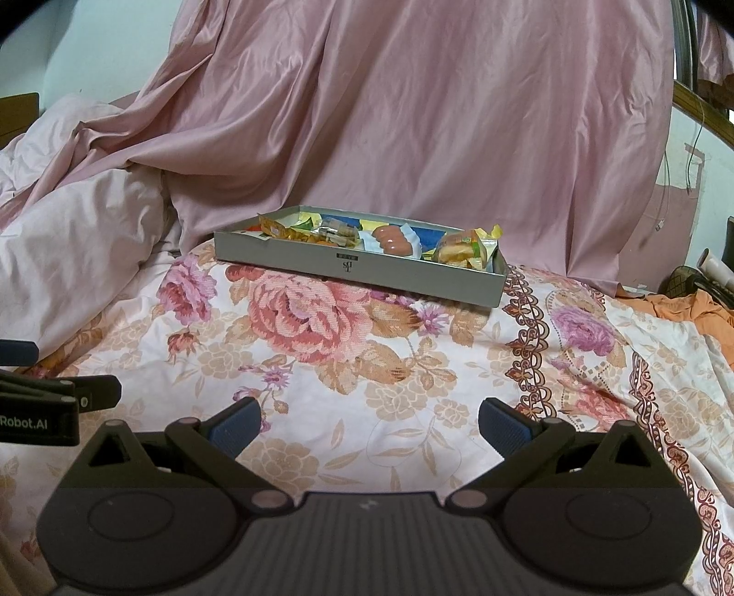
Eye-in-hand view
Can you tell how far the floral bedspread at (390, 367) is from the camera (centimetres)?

Looks like 35.3 cm.

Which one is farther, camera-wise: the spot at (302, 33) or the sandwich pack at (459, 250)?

The spot at (302, 33) is deeper.

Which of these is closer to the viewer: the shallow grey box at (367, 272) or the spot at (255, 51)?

It's the shallow grey box at (367, 272).

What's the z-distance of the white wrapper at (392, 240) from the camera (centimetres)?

It's roughly 37.3 cm from the lens.

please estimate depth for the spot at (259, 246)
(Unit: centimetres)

Estimated at 37.0 cm.

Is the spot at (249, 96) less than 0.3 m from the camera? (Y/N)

N.

